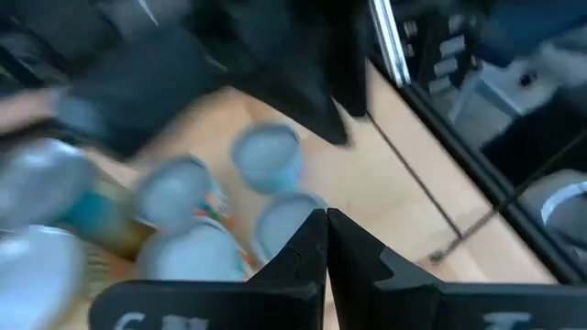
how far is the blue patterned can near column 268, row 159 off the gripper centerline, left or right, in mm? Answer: Something like 35 mm to the left.
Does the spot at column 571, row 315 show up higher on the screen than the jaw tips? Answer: No.
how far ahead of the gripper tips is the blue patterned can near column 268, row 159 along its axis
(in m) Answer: Roughly 0.152 m ahead of the tips.
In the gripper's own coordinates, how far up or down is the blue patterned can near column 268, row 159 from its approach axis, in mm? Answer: It's 27 mm down in the gripper's frame.
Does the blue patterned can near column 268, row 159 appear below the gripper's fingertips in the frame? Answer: No.
